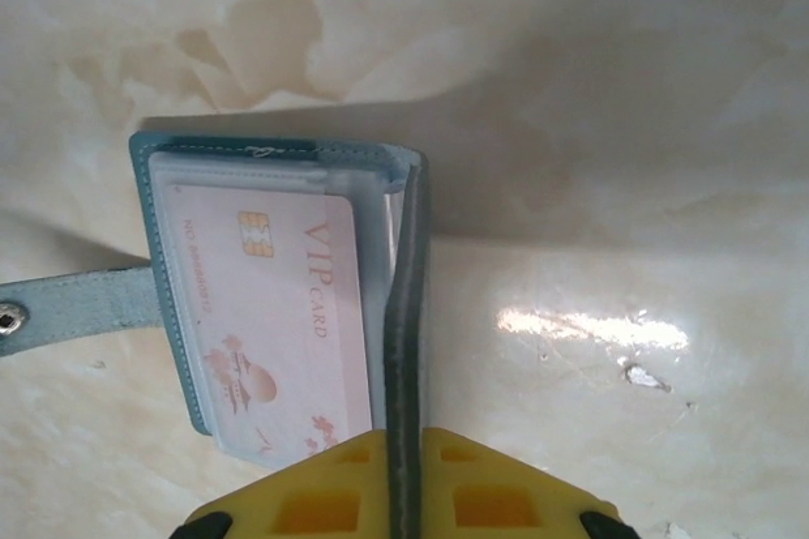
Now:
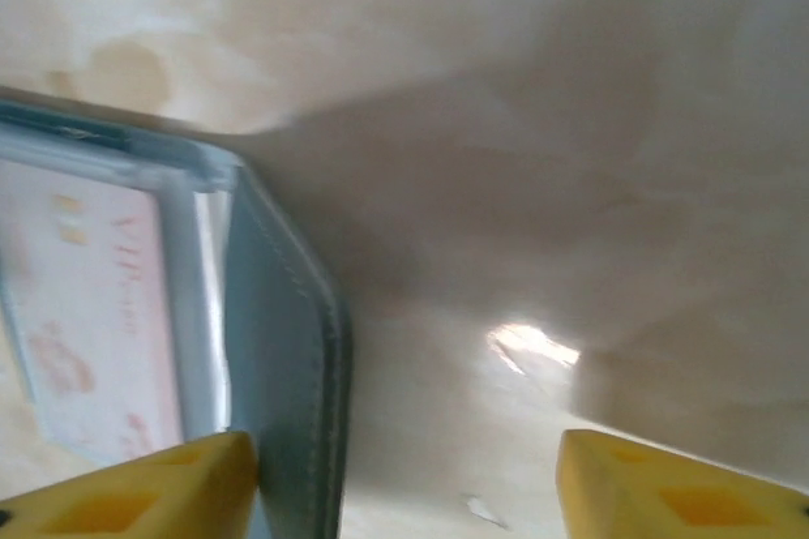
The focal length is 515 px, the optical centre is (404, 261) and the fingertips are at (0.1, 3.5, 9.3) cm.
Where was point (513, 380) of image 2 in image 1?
[671, 241]
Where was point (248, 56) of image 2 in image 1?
out of view
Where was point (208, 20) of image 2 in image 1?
out of view
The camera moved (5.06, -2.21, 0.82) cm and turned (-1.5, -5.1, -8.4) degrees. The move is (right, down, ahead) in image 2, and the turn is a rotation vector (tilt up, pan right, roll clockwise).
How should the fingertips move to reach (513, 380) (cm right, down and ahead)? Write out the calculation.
In image 1: (671, 241)
Lens distortion: small
With the camera's turn undone = (671, 241) rotated by (1.5, 5.1, 8.4) degrees = (733, 271)
Disparity in x = 733 - 513 = 220 px
Pixels from centre = 733 - 404 = 329 px
Depth = (focal length · move right - pixels from centre · move ahead) / disparity = (515 · 5.06 - 329 · 0.82) / 220 = (2605.9 - 269.78) / 220 = 2336.12 / 220 = 10.6 cm
Right of the camera = (x - centre x) · depth / focal length = (513 - 404) · 10.6 / 515 = 2.2 cm
Down from the camera = (y - centre y) · depth / focal length = (380 - 261) · 10.6 / 515 = 2.4 cm
From the fingertips = (right, down, depth) - fingertips = (2.2, 2.4, 10.6) - (0.1, 3.5, 9.3) = (2.1, -1.1, 1.3) cm
If I closed now, would that point be between the fingertips? no
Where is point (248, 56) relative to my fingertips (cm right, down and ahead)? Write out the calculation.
In image 1: out of view, so can't triangulate
Depth ≈ 10.2 cm
Right of the camera = (x - centre x) · depth / focal length = (248 - 404) · 10.2 / 515 = -3.1 cm
Down from the camera = (y - centre y) · depth / focal length = (56 - 261) · 10.2 / 515 = -4.1 cm
From the fingertips = (right, down, depth) - fingertips = (-3.1, -4.1, 10.2) - (0.1, 3.5, 9.3) = (-3.2, -7.6, 0.9) cm
If I closed now, would that point be between the fingertips? no
